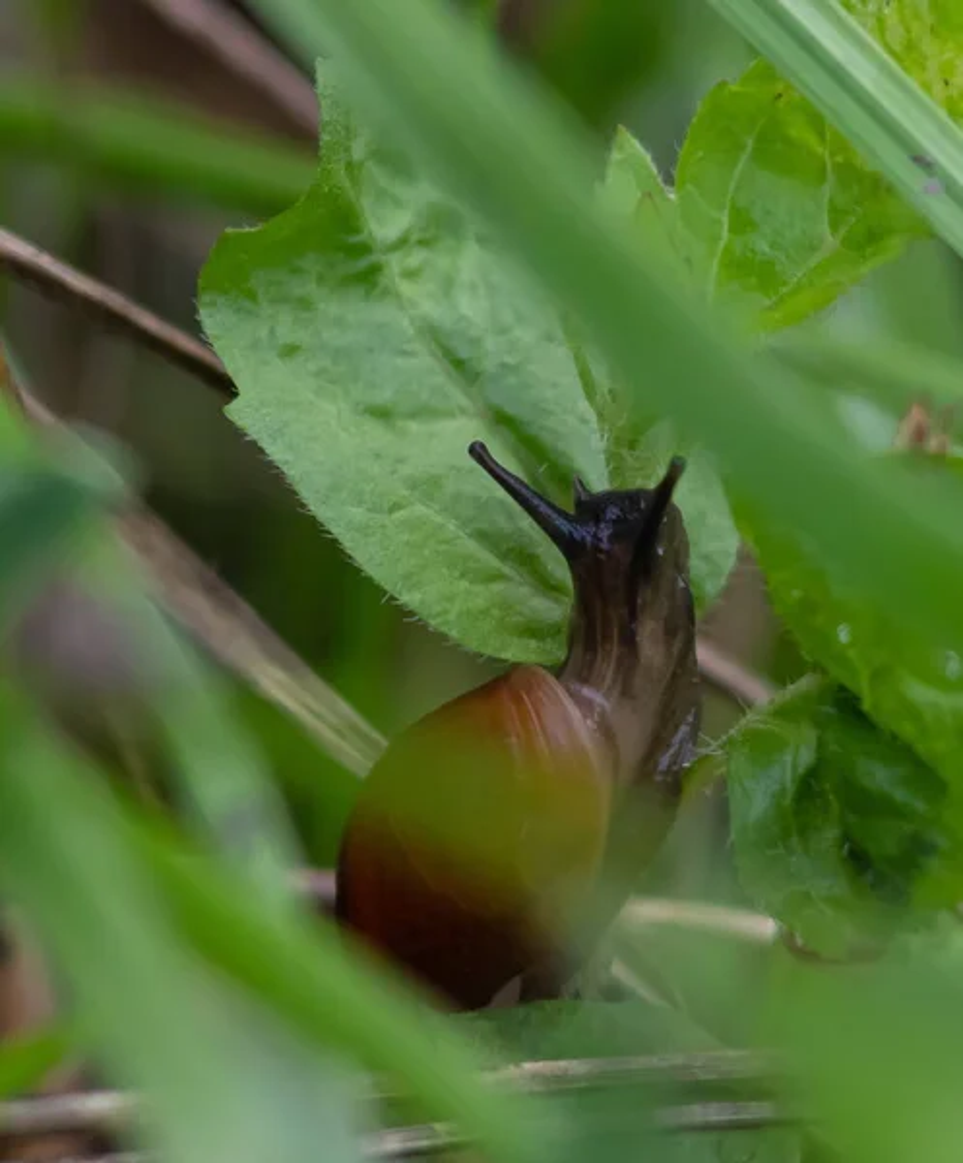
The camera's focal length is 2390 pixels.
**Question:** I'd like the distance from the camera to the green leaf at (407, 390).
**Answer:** Approximately 130 millimetres.

